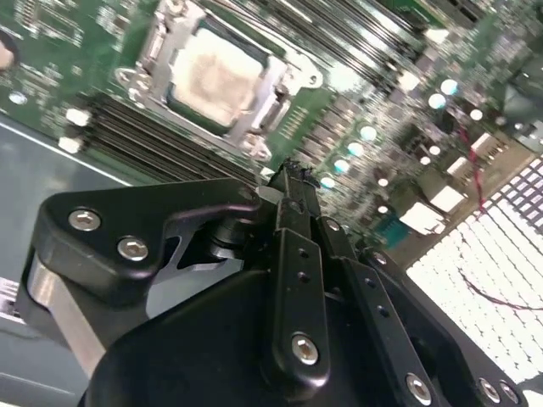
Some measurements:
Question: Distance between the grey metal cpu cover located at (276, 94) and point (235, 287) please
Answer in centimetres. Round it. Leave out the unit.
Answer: 14

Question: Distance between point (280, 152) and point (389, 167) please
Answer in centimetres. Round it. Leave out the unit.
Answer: 7

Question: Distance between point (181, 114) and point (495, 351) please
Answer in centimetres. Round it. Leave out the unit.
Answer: 20

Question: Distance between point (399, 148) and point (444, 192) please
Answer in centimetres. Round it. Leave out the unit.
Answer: 4

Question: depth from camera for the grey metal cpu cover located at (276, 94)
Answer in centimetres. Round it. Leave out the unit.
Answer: 19

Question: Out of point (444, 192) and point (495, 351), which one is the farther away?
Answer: point (444, 192)

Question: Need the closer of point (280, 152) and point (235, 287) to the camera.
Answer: point (235, 287)

